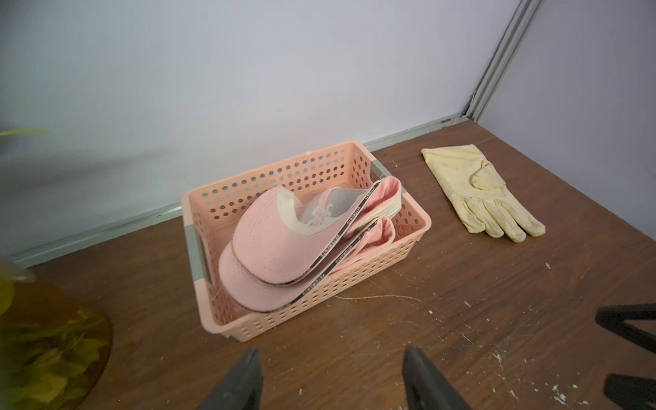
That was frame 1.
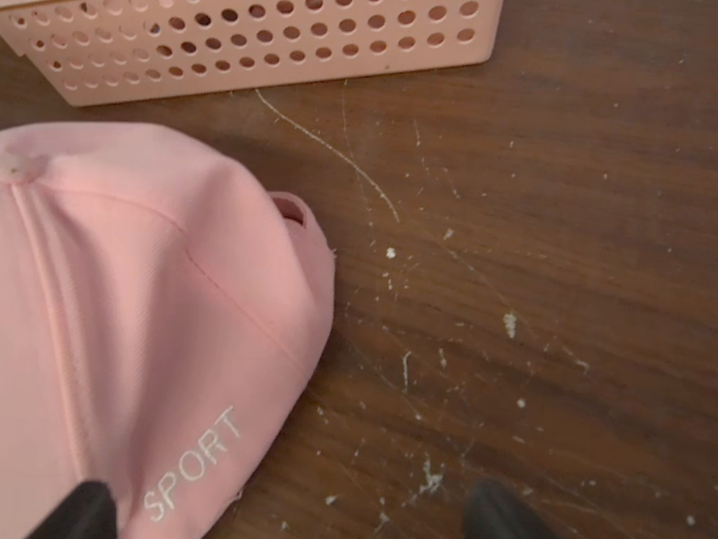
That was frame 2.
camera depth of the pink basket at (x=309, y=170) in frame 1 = 16.0 inches
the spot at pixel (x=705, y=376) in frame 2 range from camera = 8.4 inches
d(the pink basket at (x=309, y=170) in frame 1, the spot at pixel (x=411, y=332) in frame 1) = 11.1 inches
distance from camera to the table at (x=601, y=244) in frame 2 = 9.3 inches
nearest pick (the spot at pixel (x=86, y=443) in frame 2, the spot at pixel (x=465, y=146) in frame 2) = the spot at pixel (x=86, y=443) in frame 2
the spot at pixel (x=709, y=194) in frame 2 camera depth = 9.6 inches
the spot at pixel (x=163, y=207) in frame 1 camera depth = 16.4 inches
